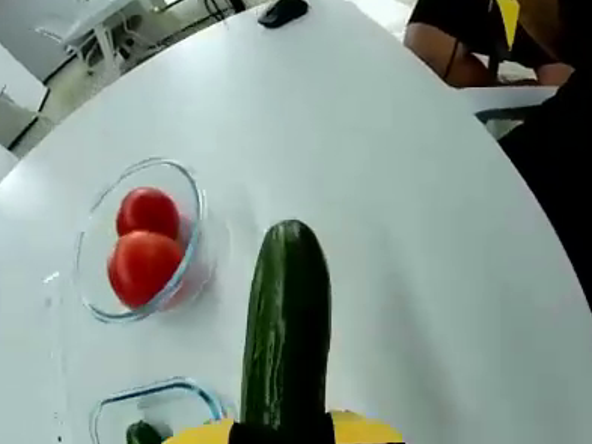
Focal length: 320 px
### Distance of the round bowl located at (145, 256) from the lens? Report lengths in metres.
0.240 m.

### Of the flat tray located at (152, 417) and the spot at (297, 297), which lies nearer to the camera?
The spot at (297, 297).

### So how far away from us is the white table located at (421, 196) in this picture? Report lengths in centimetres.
27.7 cm.

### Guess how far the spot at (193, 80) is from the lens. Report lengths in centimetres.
46.7 cm.

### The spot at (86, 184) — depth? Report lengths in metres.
0.433 m.

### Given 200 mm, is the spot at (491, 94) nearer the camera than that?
No.

